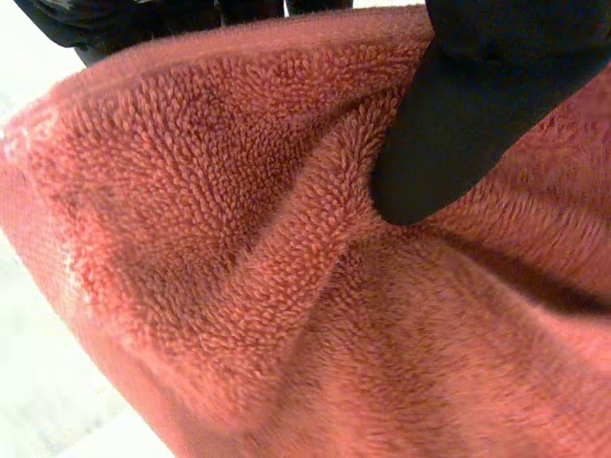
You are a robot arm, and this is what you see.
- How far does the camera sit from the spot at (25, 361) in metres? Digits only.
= 0.482
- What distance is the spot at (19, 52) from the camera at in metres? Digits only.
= 0.489
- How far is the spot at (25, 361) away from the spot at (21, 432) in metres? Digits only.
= 0.090
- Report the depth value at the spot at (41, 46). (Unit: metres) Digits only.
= 0.499
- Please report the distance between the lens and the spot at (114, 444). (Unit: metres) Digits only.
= 0.496
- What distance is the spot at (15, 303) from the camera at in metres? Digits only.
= 0.479
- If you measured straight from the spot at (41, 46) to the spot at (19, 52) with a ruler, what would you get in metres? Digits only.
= 0.027
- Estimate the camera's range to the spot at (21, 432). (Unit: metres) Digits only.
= 0.478
